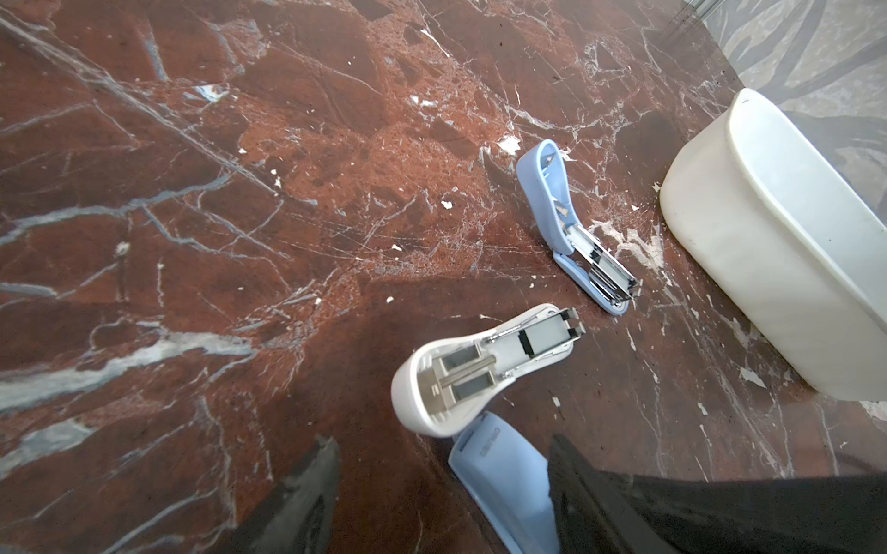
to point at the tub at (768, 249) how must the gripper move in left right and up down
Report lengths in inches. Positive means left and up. [-8.9, 0.3]
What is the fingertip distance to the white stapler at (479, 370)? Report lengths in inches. 1.6
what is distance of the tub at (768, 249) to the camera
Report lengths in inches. 8.4
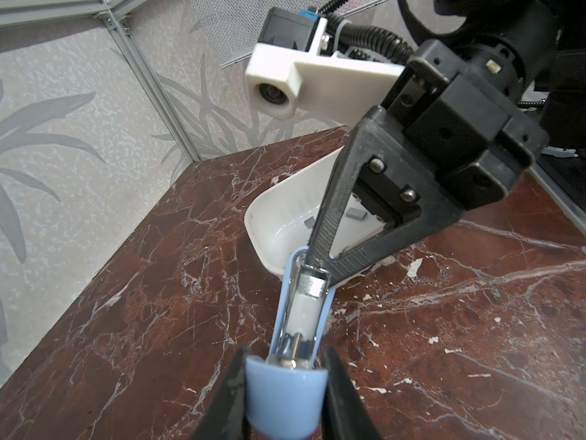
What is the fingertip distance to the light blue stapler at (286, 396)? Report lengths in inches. 1.1
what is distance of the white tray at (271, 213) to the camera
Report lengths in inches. 14.4
